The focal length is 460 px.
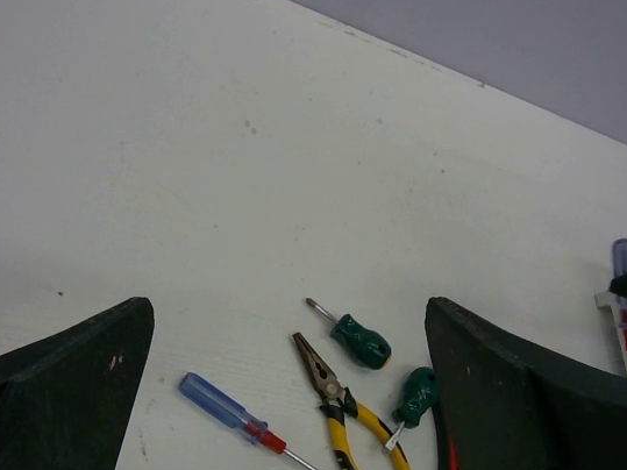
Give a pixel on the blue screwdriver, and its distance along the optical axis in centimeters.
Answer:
(235,410), 36.5 centimeters

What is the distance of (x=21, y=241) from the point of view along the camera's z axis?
36.9cm

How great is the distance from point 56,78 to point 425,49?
504mm

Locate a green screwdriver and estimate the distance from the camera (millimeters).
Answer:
(355, 337), 424 millimeters

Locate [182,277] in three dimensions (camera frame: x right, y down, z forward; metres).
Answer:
(-0.119, 0.039, 0.409)

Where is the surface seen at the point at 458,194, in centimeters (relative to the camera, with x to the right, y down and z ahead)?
(19.0, -5.2, 59.9)

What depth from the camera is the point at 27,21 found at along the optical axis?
459 millimetres

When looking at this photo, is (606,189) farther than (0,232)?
Yes

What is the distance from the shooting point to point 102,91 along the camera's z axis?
460 millimetres

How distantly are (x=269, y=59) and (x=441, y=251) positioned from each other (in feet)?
1.04

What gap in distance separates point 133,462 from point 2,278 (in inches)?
7.00

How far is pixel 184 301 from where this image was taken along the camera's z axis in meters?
0.40

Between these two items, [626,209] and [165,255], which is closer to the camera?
[165,255]

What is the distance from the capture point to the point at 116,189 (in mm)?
421

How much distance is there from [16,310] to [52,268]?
0.04 meters

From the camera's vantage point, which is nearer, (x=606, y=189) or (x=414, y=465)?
(x=414, y=465)

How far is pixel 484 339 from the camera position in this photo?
0.10 m

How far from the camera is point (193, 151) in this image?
0.47 meters

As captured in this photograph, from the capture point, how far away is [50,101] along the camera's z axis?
0.43 m
